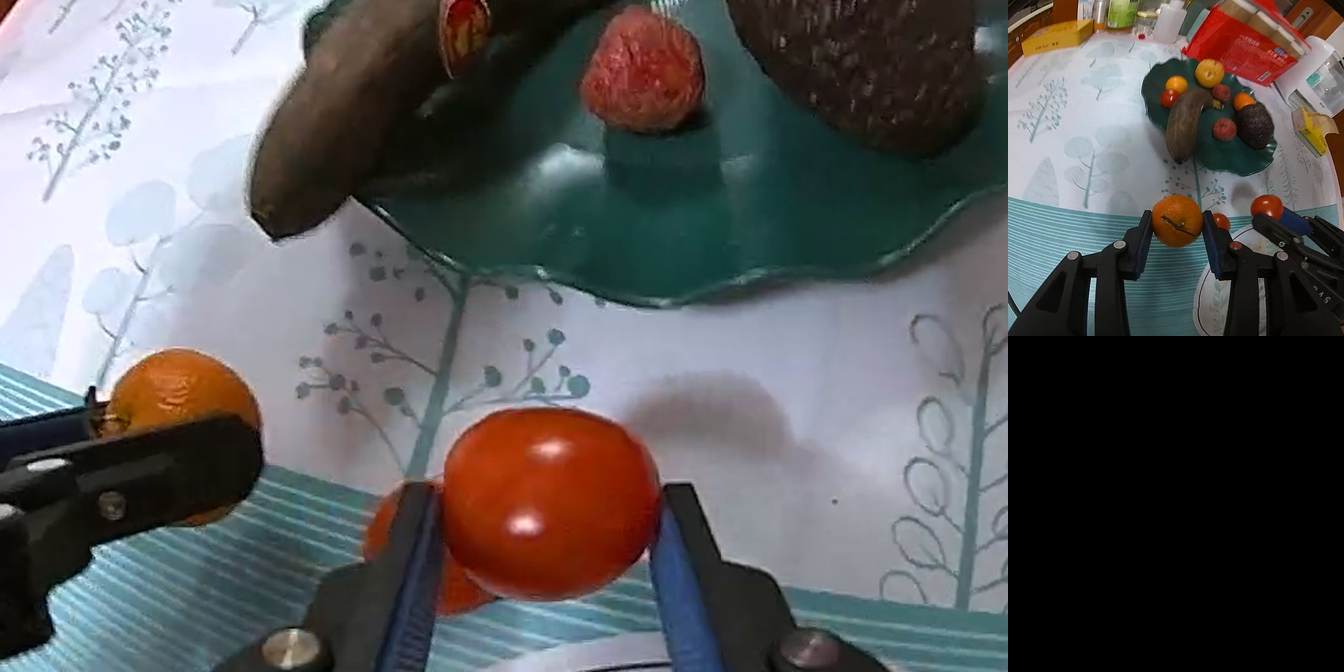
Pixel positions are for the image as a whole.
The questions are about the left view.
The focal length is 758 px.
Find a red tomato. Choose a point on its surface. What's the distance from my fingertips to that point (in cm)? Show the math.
Where the fingertips would meet: pixel (552, 514), depth ≈ 12.9 cm
Red tomato: pixel (549, 503), depth ≈ 11.1 cm
Ahead = object depth − fingertip depth = 11.1 − 12.9 = -1.8 cm
Right of the fingertips ≈ -0.1 cm
Down from the fingertips ≈ -0.7 cm
Distance = √(ahead² + right² + down²) = √((-1.8)² + (-0.1)² + (-0.7)²) = 1.9 cm
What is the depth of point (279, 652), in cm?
7.7
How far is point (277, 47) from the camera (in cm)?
27.3
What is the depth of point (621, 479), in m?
0.115
